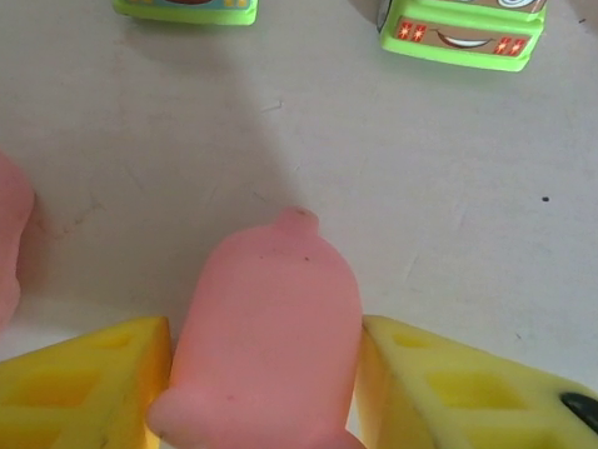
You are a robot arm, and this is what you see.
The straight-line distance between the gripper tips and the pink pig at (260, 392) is 0.9in.
